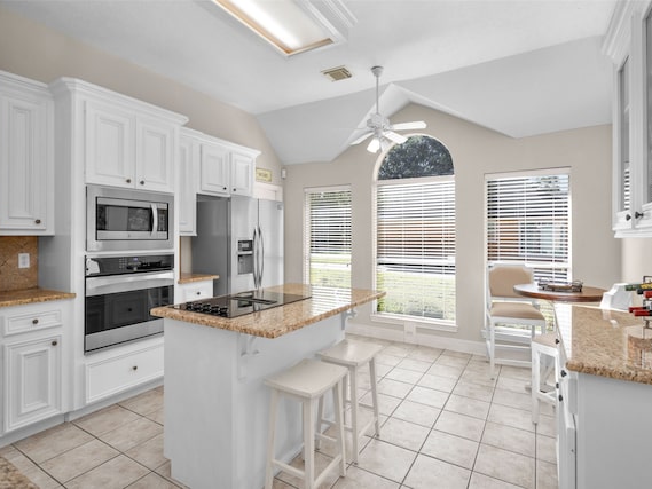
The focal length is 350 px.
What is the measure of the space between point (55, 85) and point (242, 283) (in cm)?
242

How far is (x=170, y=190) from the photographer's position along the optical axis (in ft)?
10.9

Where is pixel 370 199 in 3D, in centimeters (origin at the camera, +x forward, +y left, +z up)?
(482, -62, 61)

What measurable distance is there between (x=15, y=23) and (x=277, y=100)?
237cm

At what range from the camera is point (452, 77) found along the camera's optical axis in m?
3.53

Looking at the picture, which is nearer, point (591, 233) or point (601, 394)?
point (601, 394)

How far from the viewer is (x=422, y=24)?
2.74 meters

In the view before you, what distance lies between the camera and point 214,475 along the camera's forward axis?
1858mm

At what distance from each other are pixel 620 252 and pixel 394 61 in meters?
2.88

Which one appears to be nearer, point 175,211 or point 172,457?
point 172,457

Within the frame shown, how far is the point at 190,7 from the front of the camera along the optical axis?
8.72 ft

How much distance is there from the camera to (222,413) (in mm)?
1822

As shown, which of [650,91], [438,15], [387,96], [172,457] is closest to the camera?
[650,91]

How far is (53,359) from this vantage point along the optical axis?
2598 millimetres

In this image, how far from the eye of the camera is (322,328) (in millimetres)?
2518

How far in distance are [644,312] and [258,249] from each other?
3626mm

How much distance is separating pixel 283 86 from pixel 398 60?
4.28 ft

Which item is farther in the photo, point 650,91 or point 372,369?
point 372,369

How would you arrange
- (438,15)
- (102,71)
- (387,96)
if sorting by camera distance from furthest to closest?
1. (387,96)
2. (102,71)
3. (438,15)

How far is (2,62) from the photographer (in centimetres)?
273

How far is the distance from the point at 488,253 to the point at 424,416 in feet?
7.12

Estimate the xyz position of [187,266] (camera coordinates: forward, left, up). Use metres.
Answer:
(4.19, 1.60, -0.25)

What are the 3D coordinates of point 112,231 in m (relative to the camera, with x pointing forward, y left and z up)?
(2.91, 1.70, 0.10)
